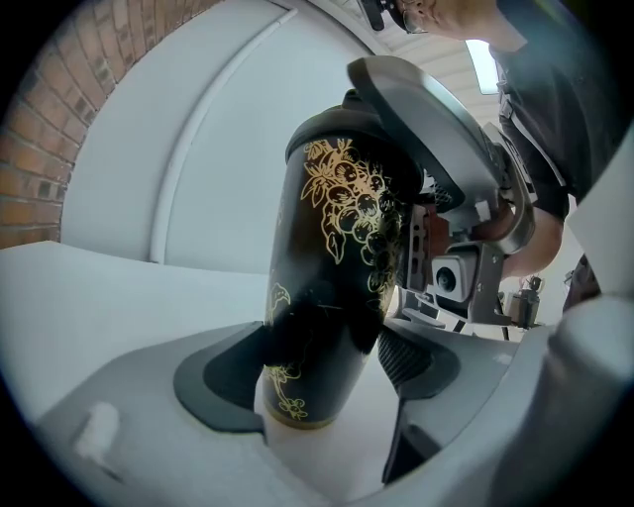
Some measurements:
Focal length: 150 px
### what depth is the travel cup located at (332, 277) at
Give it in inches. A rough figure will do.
3 in

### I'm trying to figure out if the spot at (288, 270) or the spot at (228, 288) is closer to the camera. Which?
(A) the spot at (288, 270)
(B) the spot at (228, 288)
A

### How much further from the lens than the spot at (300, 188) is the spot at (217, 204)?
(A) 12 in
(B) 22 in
A

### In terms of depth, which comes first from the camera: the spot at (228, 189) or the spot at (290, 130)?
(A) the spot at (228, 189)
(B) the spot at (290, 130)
A

